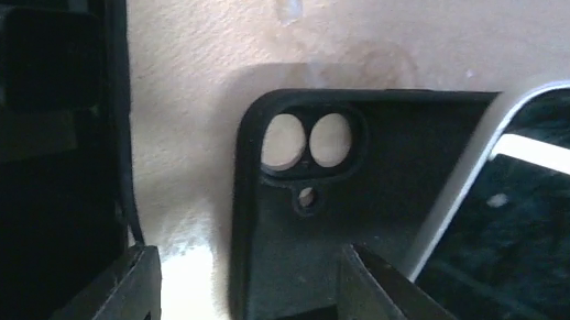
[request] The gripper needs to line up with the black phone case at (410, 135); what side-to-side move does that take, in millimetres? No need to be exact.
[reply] 55 to the right
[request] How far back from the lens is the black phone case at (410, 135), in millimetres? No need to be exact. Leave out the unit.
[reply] 144
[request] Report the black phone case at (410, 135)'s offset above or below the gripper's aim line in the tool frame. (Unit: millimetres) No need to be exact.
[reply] 4 up
